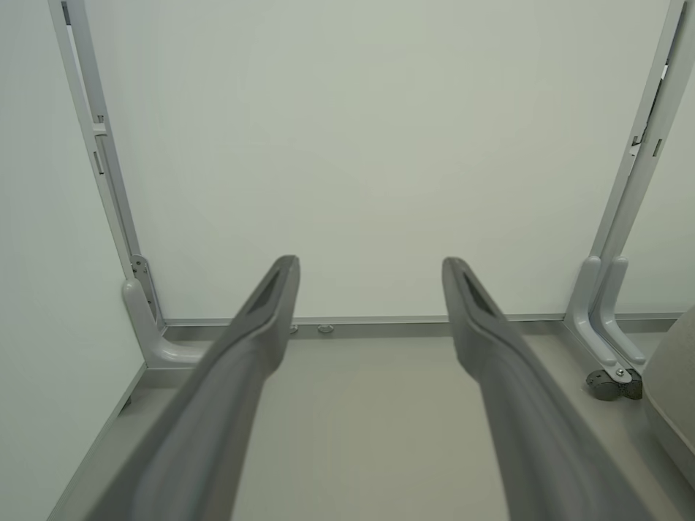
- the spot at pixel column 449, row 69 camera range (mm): 552
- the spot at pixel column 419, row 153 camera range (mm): 614
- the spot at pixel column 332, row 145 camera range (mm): 600
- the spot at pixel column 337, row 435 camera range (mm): 612
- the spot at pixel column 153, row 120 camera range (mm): 564
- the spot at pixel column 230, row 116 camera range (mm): 569
